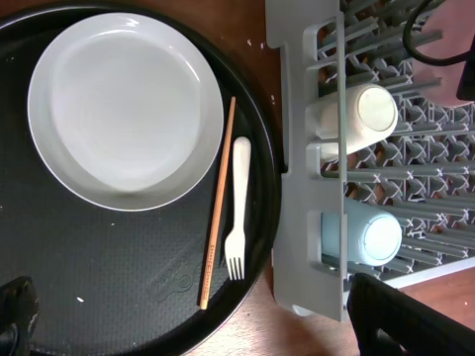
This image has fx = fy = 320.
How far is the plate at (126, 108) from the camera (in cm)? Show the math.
Physical span ≈ 18.5 cm
Opposite edges: (28, 111), (223, 111)
Span in the image = 223 - 28 = 195 px
Distance from the camera = focal length · physical span / span in the image = 320 · 18.5 / 195 = 30.4 cm
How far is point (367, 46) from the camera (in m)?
0.396
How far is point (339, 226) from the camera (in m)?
0.307
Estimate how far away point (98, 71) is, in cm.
30.8
